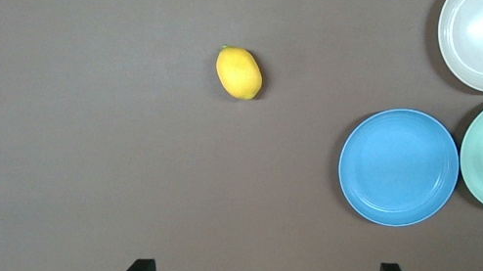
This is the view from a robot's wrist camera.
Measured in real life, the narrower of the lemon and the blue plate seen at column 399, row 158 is the lemon.
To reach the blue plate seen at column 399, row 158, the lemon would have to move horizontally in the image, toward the right.
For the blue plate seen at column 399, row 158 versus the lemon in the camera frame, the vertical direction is down.
